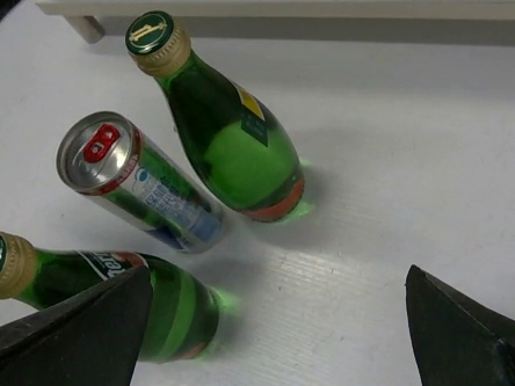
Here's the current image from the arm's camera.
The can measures forty-eight millimetres across.
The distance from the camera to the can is two hundred sixty-eight millimetres.
